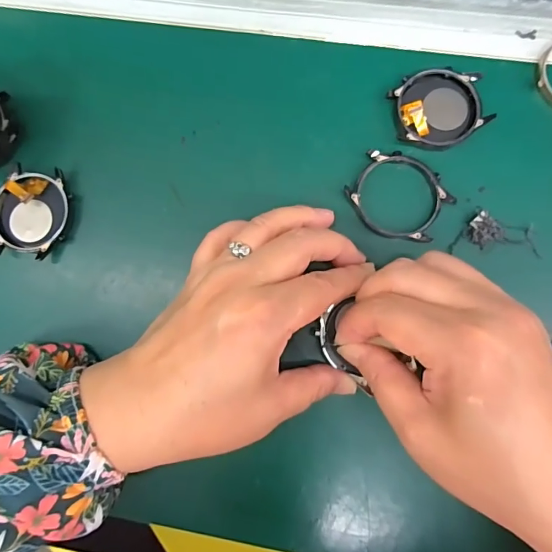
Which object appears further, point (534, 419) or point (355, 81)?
point (355, 81)

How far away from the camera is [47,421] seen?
170 millimetres

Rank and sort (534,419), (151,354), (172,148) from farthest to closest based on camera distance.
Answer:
1. (172,148)
2. (151,354)
3. (534,419)

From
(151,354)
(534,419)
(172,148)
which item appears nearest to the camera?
(534,419)

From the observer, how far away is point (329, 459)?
429 mm

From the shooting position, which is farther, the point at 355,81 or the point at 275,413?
the point at 355,81

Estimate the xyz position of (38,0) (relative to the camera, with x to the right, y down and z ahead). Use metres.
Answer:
(-0.152, -0.176, 0.240)

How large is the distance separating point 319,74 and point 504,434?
0.666ft

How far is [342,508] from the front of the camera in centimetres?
42.2

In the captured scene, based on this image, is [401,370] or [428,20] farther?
[428,20]

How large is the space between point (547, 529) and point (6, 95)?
12.91 inches

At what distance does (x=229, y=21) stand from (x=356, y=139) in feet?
0.350

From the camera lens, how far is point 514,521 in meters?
0.166

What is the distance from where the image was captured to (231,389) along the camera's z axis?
0.564ft

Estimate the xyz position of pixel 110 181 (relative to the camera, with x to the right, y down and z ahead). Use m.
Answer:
(-0.098, -0.056, 0.234)

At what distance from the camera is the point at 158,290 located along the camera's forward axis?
0.767ft

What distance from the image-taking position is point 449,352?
16.6 centimetres

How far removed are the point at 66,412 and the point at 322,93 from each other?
0.705ft

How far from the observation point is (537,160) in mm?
248

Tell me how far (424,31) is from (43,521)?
312 mm

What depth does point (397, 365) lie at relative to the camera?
0.201 m

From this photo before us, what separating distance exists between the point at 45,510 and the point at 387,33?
29.6 centimetres

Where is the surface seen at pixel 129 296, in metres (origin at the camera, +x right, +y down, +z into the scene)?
(-0.084, 0.011, 0.232)
